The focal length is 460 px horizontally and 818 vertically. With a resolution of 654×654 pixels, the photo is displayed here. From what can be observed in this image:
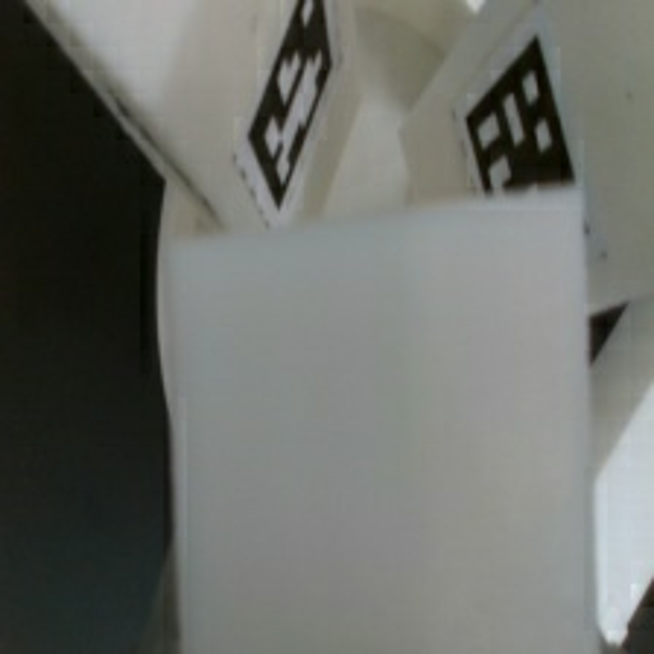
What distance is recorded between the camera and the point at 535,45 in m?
0.07

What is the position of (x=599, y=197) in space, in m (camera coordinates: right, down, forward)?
(0.041, -0.011, 0.070)

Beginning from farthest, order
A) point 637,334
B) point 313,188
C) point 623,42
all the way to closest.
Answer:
1. point 637,334
2. point 313,188
3. point 623,42

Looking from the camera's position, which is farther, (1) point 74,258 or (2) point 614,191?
(1) point 74,258

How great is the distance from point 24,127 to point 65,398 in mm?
46

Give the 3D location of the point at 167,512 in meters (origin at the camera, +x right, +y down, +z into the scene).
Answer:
(-0.047, 0.031, 0.133)

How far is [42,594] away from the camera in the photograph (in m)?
0.13

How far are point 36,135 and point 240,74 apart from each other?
0.335 feet

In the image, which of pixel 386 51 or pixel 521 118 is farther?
pixel 386 51

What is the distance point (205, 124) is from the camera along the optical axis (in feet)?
0.20

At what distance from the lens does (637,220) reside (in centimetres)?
6.6

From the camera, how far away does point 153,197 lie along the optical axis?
13.6cm

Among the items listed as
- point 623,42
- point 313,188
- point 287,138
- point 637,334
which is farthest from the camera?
point 637,334

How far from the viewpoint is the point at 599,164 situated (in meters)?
0.07

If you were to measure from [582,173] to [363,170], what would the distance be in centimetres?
7.2

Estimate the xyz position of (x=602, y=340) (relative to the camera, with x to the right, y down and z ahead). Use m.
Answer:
(0.081, 0.003, 0.138)

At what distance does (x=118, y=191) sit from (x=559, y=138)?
0.12m

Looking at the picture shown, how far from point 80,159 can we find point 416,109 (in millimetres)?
97

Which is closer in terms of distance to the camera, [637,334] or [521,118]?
[521,118]

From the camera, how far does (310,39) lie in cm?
8.0

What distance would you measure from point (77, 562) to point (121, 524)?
0.01m

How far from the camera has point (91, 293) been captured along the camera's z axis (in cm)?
13.4

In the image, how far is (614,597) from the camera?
112 mm
